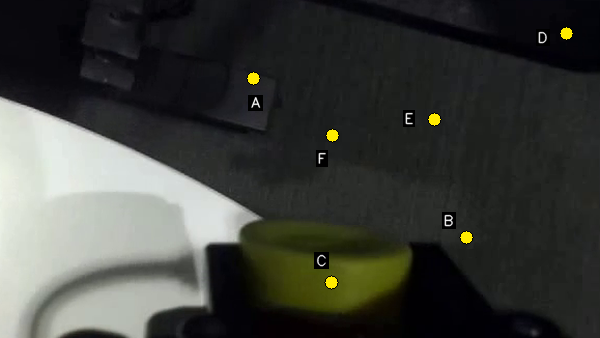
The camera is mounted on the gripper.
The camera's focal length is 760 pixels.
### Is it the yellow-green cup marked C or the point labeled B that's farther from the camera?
The point labeled B.

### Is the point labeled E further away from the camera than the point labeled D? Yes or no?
Yes.

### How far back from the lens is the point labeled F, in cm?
About 112.5 cm.

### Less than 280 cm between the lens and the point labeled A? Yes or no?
Yes.

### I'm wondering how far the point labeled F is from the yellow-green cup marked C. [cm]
About 97.8 cm.

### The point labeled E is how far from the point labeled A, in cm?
About 27.2 cm.

